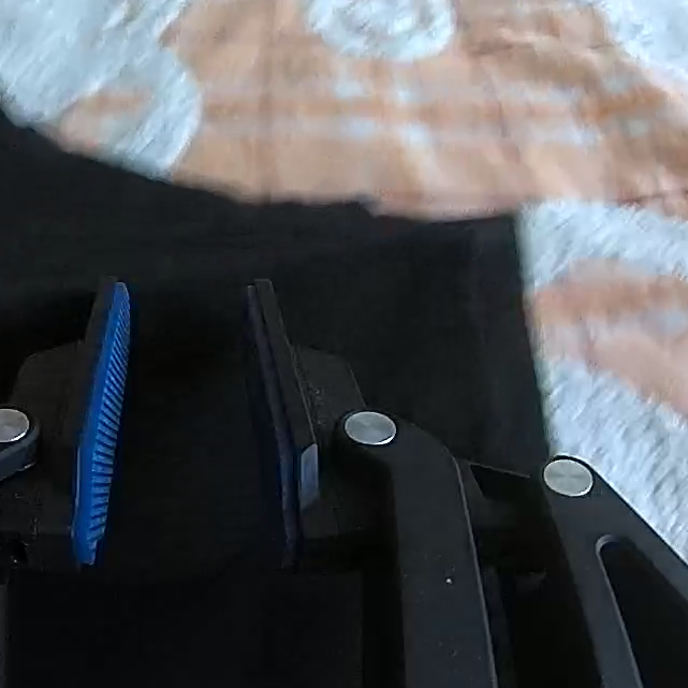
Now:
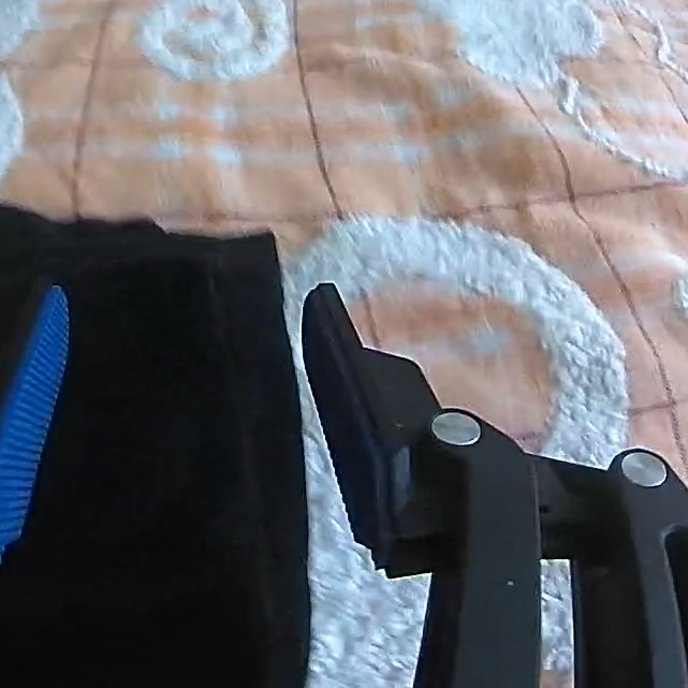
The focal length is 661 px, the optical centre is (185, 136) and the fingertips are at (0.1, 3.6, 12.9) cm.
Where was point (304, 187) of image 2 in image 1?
[495, 169]
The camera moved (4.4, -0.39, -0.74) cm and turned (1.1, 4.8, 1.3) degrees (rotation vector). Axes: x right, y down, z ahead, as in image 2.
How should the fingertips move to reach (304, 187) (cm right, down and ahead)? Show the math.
In image 1: (495, 169)
Lens distortion: too large to triangulate
Estimated depth ~ 20.5 cm
Right of the camera = (x - centre x) * depth / focal length = (304 - 185) * 20.5 / 661 = 3.7 cm
Down from the camera = (y - centre y) * depth / focal length = (187 - 136) * 20.5 / 661 = 1.6 cm
From the fingertips = (right, down, depth) - fingertips = (3.7, 1.6, 20.5) - (0.1, 3.6, 12.9) = (3.6, -2.0, 7.6) cm
Between the fingers? no
